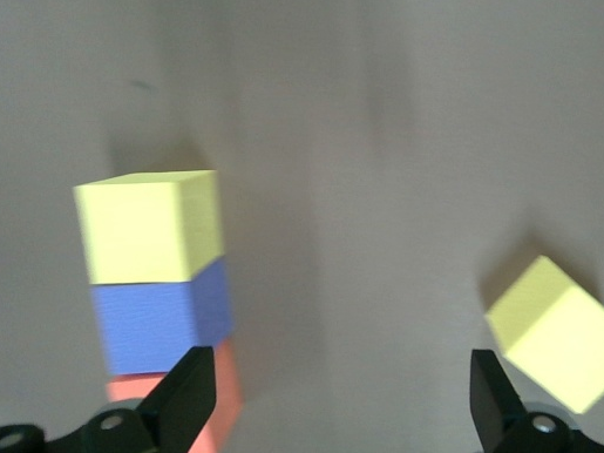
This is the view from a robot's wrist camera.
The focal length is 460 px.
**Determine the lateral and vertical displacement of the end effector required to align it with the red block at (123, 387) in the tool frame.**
left by 14.9 centimetres, down by 6.7 centimetres

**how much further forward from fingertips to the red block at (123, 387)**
about 12.1 centimetres

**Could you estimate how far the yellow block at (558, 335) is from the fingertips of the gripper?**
about 16.0 centimetres

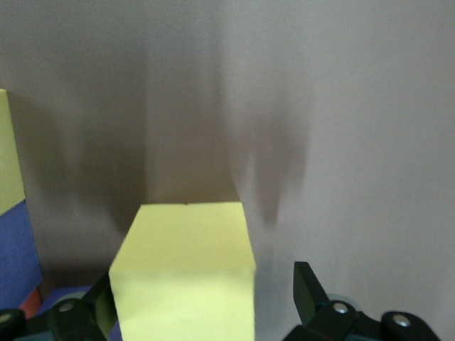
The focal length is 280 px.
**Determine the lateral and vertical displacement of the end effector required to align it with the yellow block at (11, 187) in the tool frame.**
left by 10.9 centimetres, up by 5.5 centimetres

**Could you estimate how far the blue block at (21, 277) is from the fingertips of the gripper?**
about 11.3 centimetres

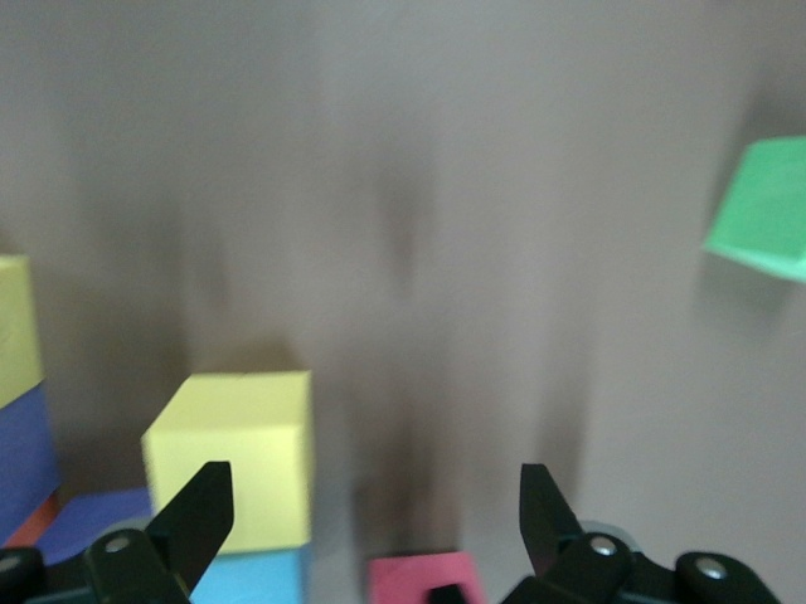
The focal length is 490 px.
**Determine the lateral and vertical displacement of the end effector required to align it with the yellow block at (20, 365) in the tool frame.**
left by 16.9 centimetres, up by 3.0 centimetres

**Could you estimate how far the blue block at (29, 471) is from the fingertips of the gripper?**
about 18.4 centimetres

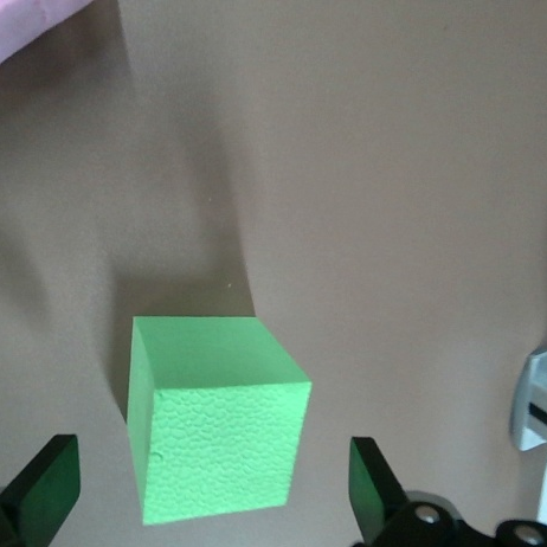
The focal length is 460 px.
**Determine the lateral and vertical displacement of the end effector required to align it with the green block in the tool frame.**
right by 0.2 centimetres, up by 2.5 centimetres

